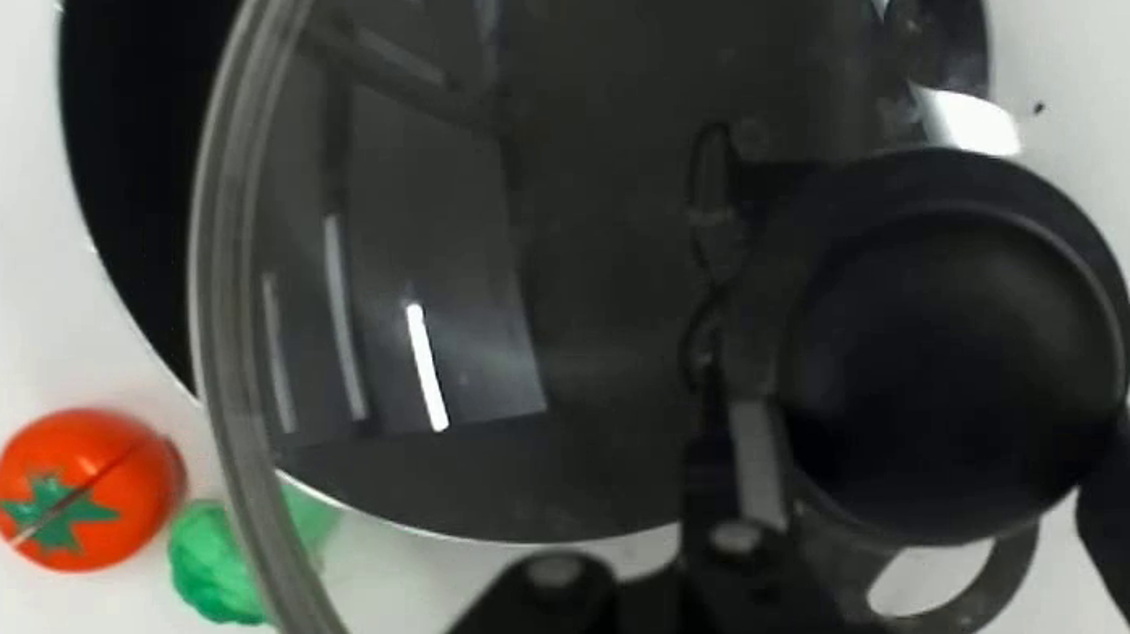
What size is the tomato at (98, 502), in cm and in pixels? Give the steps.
True span ≈ 5.8 cm
Edges: (22, 426), (144, 548)
Span in the image = sqrt((144 - 22)^2 + (548 - 426)^2) = 173 px
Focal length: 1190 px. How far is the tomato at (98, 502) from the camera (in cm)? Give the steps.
Distance = focal length * true span / span in the image = 1190 * 5.8 / 173 = 39.9 cm
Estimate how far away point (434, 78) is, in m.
0.214
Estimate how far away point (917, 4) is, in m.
0.212
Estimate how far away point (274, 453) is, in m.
0.220
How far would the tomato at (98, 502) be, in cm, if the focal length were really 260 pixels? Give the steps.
Distance = focal length * true span / span in the image = 260 * 5.8 / 173 = 8.7 cm
